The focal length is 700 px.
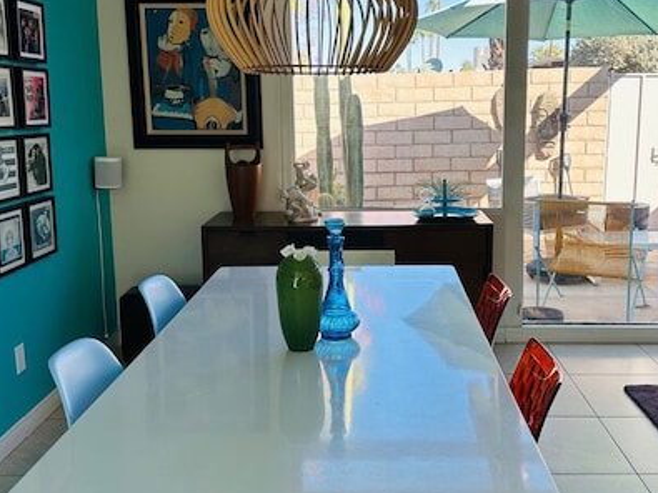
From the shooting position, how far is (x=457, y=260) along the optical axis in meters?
3.73

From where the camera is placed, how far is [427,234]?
12.1ft

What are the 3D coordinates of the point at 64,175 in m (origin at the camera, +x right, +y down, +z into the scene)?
(-1.33, -0.36, 3.60)

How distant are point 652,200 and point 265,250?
7.67 feet

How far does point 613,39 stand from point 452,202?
1356 millimetres

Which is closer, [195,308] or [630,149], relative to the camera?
[195,308]

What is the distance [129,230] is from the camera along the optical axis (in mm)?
4166

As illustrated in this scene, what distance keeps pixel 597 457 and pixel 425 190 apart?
1845mm

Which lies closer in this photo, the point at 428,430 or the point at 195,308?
the point at 428,430

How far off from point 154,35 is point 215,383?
106 inches

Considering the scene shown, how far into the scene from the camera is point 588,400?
3397 mm

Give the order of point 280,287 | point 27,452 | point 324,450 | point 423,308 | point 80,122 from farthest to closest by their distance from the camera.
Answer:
1. point 80,122
2. point 27,452
3. point 423,308
4. point 280,287
5. point 324,450

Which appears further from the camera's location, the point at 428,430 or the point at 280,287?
the point at 280,287

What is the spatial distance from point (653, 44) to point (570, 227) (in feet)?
3.86

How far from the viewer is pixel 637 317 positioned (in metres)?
4.29

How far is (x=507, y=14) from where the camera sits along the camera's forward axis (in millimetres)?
3909

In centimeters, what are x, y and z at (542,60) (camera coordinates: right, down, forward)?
(125, -109, 399)

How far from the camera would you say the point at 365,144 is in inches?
163

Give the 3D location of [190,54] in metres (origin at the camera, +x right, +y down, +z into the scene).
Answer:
(-0.77, -1.08, 3.92)

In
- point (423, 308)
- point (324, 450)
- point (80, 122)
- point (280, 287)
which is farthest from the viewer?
point (80, 122)

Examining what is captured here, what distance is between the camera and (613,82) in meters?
4.00

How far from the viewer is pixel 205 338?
2160 millimetres

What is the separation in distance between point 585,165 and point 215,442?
3273mm
